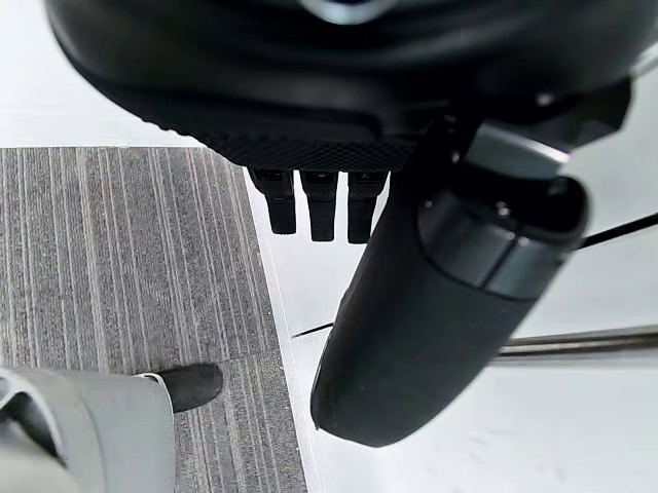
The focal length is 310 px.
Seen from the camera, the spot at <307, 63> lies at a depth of 0.041 m.
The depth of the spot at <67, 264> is 0.537 m.
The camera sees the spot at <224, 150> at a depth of 0.066 m.
